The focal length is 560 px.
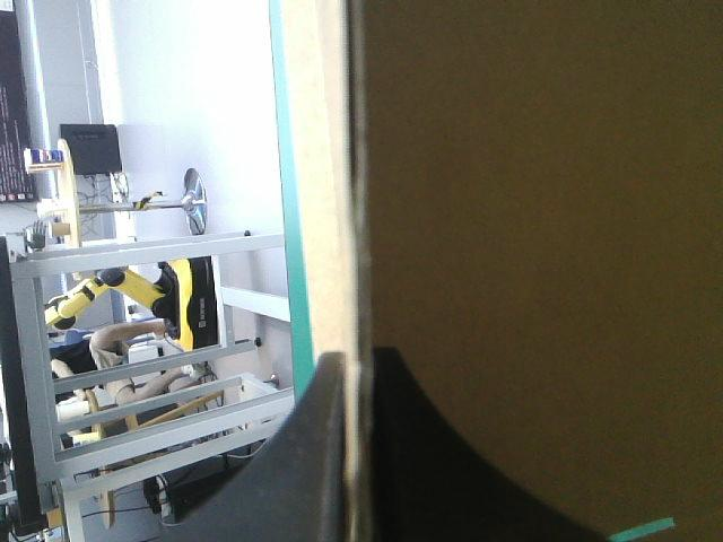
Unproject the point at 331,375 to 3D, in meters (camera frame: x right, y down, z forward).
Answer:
(-0.005, 0.024, 0.102)

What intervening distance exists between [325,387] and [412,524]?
0.127 feet

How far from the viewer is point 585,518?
0.186 m

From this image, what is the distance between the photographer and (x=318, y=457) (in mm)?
77

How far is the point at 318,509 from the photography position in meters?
0.064

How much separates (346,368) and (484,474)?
3.8cm

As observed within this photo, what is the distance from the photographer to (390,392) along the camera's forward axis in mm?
95

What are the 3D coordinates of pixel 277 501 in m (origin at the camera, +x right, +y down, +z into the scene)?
(-0.009, 0.030, 0.066)

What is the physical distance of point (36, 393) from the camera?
1.052 meters

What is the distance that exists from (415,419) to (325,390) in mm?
18

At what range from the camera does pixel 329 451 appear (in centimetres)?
7.8

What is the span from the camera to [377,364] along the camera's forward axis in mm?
106

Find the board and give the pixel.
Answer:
(542, 169)

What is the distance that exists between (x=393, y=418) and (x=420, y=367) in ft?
0.262

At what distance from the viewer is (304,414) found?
0.291ft
